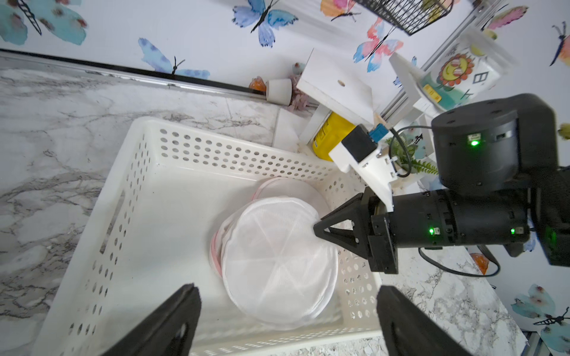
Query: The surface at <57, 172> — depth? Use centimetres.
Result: 25.6
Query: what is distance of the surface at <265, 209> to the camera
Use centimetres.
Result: 26.2
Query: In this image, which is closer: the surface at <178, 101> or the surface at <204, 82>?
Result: surface at <178, 101>
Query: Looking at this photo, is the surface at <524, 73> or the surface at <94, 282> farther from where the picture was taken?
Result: surface at <524, 73>
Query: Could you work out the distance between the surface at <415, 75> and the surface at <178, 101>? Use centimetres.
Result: 44.0
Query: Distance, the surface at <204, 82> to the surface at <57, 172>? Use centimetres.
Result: 31.9
